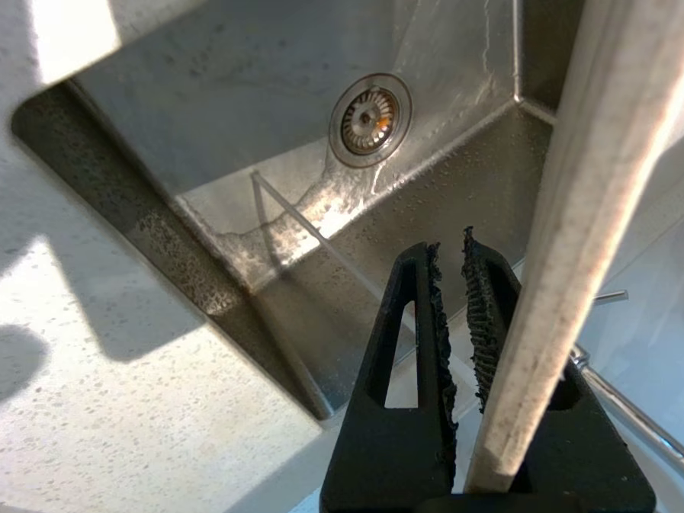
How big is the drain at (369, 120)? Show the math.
Real size ≈ 11.6 cm
Opposite edges: (349, 166), (390, 75)
Size in the image = √((390 − 349)² + (166 − 75)²) = 100 px
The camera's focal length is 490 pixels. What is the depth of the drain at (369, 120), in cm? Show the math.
Distance from the camera = focal length × real size ÷ size in the image = 490 × 11.6 ÷ 100 = 56.8 cm
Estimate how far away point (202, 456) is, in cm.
39.2
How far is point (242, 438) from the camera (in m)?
0.41
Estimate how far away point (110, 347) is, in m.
0.28
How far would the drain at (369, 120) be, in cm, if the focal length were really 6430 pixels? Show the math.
Distance from the camera = focal length × real size ÷ size in the image = 6430 × 11.6 ÷ 100 = 745.9 cm
